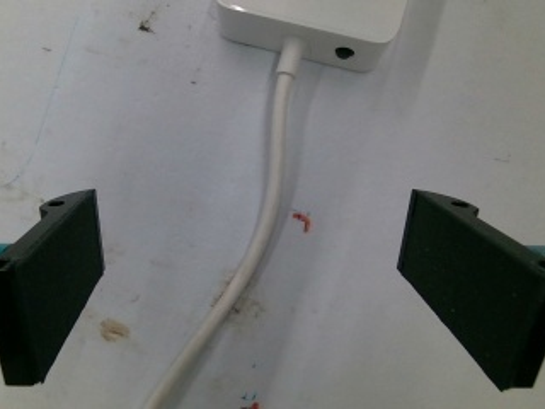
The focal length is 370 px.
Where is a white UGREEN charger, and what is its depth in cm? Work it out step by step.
Position in the image: (346, 29)
Opposite edges: (223, 35), (395, 35)
Span in the image = 395 - 223 = 172 px
True span: about 8.3 cm
Depth = focal length * true span / span in the image = 370 * 8.3 / 172 = 17.9 cm
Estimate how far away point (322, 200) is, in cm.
18.8
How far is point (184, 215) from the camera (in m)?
0.19
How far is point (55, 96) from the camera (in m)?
0.21
